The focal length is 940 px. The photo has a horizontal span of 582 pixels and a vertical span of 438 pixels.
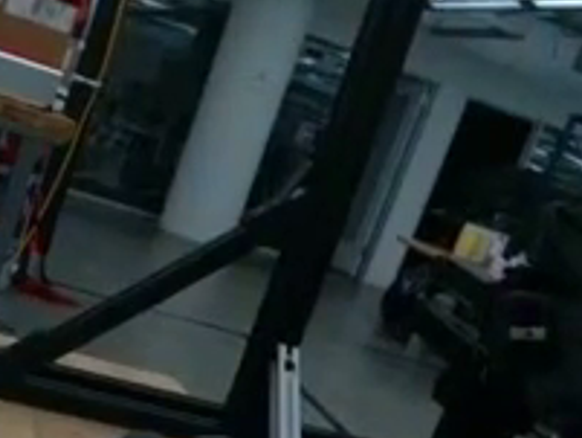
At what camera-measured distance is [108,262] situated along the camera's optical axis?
194.29 inches

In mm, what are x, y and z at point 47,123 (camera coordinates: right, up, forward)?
(-546, 216, 2074)

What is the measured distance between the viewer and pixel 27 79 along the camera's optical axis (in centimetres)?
223.9

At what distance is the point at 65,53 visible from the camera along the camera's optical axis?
2516 millimetres

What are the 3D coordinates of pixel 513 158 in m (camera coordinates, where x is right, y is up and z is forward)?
(1.219, 0.326, 5.740)

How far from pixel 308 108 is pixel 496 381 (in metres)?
4.955

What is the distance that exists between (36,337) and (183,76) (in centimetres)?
494.5

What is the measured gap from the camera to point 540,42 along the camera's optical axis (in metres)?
5.853

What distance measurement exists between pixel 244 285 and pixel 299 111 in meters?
1.168

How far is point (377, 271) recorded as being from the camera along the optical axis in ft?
18.412

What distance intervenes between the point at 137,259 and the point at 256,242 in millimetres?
4487

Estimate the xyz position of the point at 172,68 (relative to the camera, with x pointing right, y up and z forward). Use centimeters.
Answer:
(-71.2, 87.4, 556.7)

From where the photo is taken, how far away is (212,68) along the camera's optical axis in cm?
566.1

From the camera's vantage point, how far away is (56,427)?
2.394 feet

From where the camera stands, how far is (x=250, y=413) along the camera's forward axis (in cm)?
81.9

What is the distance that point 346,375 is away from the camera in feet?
14.021

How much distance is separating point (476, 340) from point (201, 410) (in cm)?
26.4
